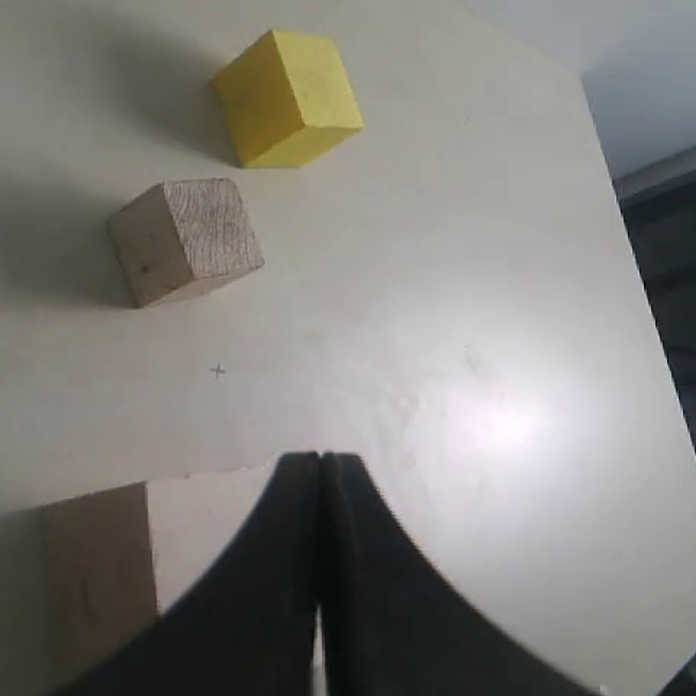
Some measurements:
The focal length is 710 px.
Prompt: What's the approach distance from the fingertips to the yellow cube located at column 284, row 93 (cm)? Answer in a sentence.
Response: Ignoring sideways offset, the yellow cube located at column 284, row 93 is ahead of the fingertips along the tool axis by 32.6 centimeters.

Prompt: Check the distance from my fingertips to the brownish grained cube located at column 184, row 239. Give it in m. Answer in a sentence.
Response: Right now, the brownish grained cube located at column 184, row 239 is 0.230 meters from the gripper tips.

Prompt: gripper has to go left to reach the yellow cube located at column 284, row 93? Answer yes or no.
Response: yes

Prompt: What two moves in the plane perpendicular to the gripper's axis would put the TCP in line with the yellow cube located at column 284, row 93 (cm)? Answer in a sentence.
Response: To center the yellow cube located at column 284, row 93 on the tool axis, the gripper moves 2.1 centimeters left and 4.7 centimeters up.

